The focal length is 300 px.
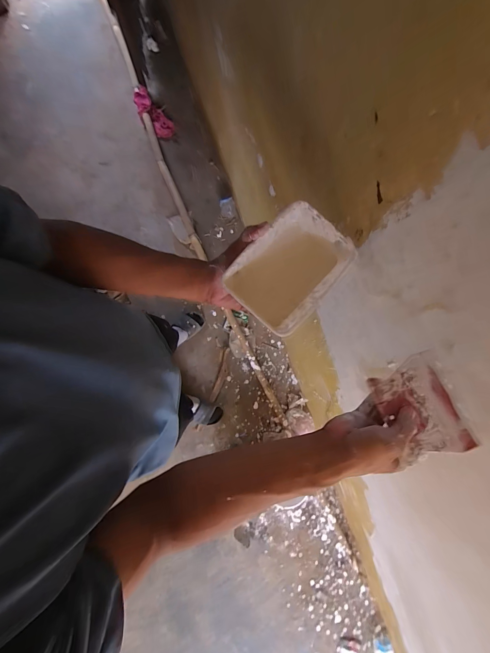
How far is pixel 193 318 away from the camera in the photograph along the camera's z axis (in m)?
1.387

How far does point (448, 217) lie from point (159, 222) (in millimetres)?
1270

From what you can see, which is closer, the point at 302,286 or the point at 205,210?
the point at 302,286

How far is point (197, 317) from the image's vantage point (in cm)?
139.0

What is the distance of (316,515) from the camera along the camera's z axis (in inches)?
50.19

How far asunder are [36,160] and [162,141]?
588 mm

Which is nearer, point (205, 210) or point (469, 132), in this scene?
point (469, 132)

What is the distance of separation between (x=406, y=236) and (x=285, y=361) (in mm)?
1042

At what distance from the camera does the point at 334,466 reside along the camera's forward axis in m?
0.333

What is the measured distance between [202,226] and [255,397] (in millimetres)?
911

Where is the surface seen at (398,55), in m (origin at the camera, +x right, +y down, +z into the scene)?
(0.177, -0.312, 0.340)

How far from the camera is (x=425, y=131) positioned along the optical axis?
308mm

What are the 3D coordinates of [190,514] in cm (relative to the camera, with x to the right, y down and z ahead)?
(-6.3, 21.8, 34.4)

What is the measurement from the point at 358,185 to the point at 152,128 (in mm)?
1411

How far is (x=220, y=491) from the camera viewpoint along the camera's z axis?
13.90 inches

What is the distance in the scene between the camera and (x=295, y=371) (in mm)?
1372

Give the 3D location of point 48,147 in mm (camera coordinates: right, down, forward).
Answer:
(-918, -837, 1384)

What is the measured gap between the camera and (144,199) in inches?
56.93

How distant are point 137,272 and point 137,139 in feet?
4.414

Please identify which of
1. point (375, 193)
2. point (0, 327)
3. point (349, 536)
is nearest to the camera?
point (0, 327)

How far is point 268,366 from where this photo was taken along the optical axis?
54.41 inches

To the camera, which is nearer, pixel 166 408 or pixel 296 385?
pixel 166 408

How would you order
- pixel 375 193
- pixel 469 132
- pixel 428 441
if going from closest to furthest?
pixel 469 132 < pixel 428 441 < pixel 375 193
